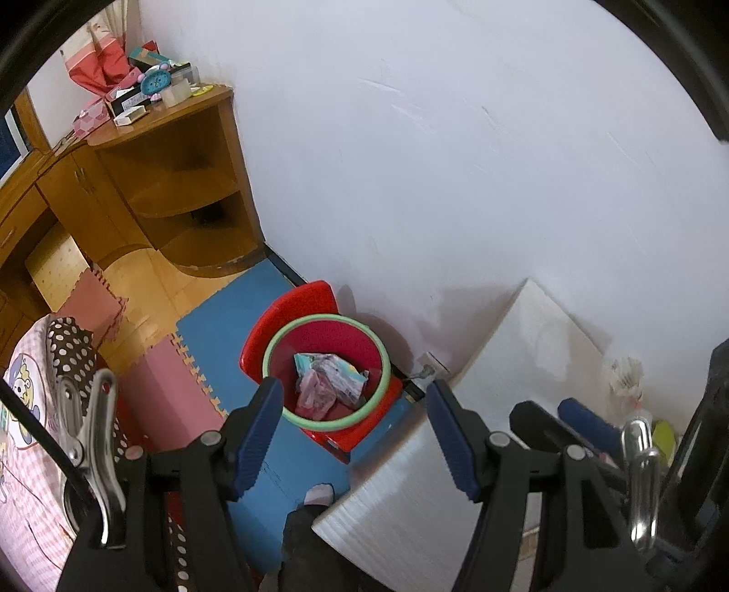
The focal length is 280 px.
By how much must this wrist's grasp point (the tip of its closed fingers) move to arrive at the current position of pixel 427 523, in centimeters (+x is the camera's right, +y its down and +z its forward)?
(6.8, 16.0, 6.5)

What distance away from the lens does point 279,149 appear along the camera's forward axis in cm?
57.3

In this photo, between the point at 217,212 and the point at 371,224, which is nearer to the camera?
the point at 371,224

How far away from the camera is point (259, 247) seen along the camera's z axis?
112.8 cm

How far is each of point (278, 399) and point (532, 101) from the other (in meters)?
0.334

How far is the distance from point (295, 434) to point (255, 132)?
3.119 feet

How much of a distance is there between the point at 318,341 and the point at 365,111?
1.598ft

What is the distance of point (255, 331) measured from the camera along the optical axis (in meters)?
0.564

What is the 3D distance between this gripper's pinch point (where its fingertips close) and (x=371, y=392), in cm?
55.2

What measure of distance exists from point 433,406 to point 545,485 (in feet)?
0.194

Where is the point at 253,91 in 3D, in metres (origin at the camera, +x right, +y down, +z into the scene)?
(-0.233, -0.507, 0.470)

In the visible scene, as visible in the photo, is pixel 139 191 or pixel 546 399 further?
pixel 139 191

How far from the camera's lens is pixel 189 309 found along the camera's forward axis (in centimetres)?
108.9

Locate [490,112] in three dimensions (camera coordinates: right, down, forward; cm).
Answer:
(14.9, -21.7, 22.3)

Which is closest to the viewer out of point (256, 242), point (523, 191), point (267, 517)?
point (523, 191)

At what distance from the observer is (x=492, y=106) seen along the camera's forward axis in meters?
0.216

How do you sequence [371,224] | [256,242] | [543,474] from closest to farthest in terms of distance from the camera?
[543,474] < [371,224] < [256,242]

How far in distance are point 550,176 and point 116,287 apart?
1.749m

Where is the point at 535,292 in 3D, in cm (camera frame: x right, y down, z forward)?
(24.2, -2.4, 31.8)

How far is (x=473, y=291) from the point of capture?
43.8cm

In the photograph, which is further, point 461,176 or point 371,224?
point 371,224

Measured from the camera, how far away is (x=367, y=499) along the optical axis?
20.6 cm

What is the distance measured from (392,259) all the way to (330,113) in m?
0.311

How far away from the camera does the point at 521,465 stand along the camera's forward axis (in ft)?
0.204

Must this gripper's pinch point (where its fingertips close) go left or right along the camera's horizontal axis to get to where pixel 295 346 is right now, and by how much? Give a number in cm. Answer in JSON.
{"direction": "left", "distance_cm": 13.2}

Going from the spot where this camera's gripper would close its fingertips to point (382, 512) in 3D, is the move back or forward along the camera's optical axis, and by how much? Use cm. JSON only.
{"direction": "forward", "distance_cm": 7.0}

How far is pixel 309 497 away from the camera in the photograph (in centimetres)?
78.3
